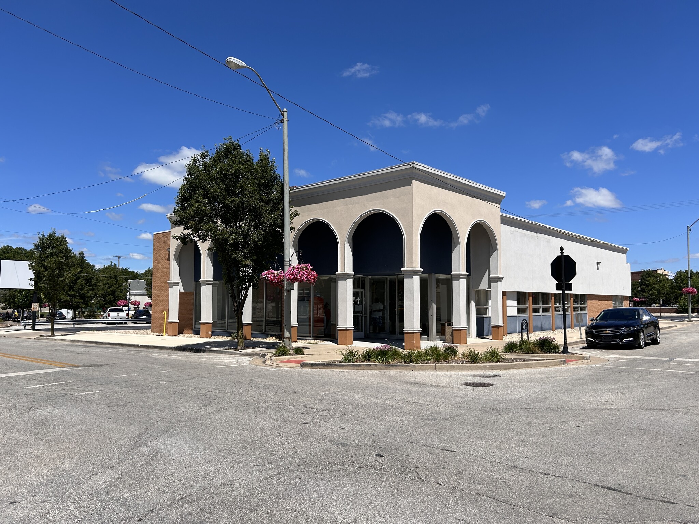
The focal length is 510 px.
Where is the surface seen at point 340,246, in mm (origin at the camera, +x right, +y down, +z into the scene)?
(-367, -630, 20734)

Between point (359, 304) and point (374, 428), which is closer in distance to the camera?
point (374, 428)

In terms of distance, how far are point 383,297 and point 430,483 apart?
18695 millimetres

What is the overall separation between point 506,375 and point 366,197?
10.0 m

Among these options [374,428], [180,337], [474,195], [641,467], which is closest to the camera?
[641,467]

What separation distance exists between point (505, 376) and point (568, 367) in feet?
9.69

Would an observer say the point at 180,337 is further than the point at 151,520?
Yes

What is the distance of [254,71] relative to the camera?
1692 centimetres

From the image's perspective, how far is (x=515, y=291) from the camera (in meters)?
26.1

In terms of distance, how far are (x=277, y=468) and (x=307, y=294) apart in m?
19.0

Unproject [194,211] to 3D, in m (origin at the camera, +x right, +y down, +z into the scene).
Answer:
(-5.65, -1.83, 18.64)

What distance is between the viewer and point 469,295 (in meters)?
23.8

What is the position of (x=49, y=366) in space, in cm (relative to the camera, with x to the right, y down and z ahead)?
(-840, 294, 1432)

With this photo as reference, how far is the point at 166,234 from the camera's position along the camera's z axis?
30.0 meters

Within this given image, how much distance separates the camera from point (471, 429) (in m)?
6.76

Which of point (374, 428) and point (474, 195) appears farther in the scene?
point (474, 195)

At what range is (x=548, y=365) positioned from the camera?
14148 mm

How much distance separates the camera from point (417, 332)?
61.4 feet

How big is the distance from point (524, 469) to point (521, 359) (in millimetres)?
10162

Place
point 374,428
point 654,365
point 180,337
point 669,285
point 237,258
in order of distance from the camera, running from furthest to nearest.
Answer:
1. point 669,285
2. point 180,337
3. point 237,258
4. point 654,365
5. point 374,428

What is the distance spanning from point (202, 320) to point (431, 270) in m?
12.5

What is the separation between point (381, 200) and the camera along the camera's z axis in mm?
19781

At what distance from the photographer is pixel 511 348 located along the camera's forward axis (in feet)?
53.1
